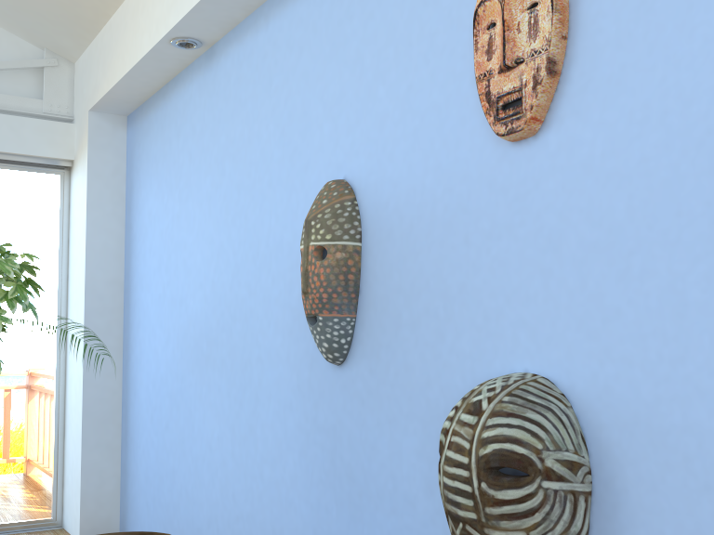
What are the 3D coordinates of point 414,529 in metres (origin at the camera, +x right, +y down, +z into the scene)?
(0.14, 0.65, 2.02)

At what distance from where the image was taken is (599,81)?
158 cm

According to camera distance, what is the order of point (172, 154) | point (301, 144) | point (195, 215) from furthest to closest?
point (172, 154) > point (195, 215) > point (301, 144)

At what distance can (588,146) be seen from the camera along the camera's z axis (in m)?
1.60

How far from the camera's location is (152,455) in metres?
3.79

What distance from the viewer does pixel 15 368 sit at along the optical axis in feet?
14.5

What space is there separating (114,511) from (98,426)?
445 mm

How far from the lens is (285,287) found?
2690mm

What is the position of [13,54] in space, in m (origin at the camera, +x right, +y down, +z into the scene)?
(-1.86, -1.15, 4.52)

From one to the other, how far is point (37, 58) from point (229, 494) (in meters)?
2.84

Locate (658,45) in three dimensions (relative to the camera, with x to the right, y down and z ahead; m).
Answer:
(0.53, -0.39, 1.47)

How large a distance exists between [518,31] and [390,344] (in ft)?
2.79

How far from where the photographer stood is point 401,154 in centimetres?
215

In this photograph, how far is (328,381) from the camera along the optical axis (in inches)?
95.2

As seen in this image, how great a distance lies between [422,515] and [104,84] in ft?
9.47

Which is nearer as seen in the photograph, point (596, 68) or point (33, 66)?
point (596, 68)

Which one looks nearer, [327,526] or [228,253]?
[327,526]

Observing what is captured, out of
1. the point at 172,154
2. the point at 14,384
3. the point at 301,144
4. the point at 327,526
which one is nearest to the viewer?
the point at 327,526

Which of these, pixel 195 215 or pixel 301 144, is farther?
pixel 195 215

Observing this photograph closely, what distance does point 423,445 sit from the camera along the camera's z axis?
2.00 meters

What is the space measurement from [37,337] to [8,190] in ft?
2.65

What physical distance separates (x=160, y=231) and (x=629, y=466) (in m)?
2.81

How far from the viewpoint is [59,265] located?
4562 millimetres
